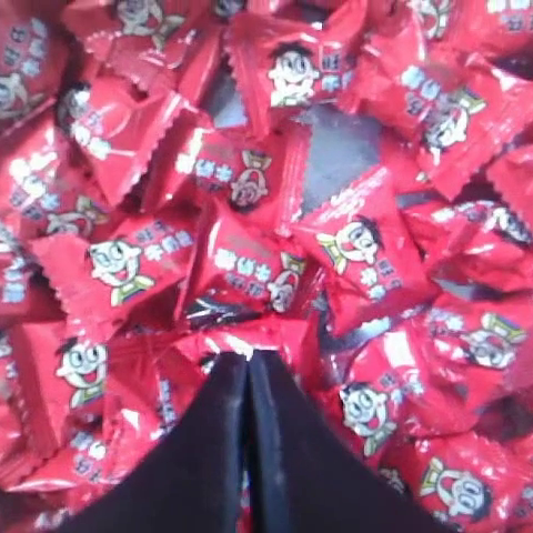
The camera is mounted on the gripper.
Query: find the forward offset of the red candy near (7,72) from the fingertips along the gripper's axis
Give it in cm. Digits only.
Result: 2.4
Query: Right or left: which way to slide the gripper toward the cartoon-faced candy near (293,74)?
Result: right
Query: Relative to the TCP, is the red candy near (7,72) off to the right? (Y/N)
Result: N
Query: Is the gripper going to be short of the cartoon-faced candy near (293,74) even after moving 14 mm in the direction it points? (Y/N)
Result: Y
